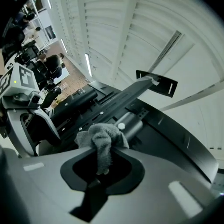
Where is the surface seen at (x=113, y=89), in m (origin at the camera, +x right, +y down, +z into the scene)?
(0.014, -0.179, 0.510)

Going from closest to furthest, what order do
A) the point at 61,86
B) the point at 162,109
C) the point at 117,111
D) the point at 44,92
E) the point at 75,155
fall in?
1. the point at 75,155
2. the point at 117,111
3. the point at 162,109
4. the point at 44,92
5. the point at 61,86

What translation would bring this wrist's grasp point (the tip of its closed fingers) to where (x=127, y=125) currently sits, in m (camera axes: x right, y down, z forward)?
(0.050, -0.026, 0.021)

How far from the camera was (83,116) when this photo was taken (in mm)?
239

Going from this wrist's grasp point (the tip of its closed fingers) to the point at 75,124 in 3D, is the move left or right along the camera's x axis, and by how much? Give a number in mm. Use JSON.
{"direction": "left", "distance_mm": 116}

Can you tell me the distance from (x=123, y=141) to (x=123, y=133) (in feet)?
0.053

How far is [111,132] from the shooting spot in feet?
0.329

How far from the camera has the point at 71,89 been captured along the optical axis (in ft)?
11.131

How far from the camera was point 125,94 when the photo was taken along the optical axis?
254 millimetres

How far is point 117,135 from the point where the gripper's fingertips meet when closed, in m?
0.031

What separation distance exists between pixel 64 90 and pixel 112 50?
11.118 feet

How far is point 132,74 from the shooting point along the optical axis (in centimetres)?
171.7

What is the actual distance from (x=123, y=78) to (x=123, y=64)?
526mm

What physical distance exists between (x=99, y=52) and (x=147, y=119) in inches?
113.74

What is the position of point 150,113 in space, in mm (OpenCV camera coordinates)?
(183, 7, 298)

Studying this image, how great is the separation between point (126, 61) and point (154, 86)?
1690 millimetres

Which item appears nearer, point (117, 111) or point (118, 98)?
point (117, 111)

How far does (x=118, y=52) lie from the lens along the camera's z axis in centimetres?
133.9

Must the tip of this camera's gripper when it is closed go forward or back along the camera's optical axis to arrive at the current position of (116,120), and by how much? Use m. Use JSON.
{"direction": "forward", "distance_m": 0.093}

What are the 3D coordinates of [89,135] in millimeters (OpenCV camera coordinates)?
(-36, 38, 100)

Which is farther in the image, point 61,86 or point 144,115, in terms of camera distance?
point 61,86

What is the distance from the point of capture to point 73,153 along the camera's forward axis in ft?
0.215

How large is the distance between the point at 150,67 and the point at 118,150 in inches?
56.64

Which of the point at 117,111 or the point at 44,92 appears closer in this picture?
the point at 117,111

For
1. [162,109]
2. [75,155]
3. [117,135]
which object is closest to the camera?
[75,155]

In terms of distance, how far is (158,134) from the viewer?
0.223 m

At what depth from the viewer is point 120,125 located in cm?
12.5
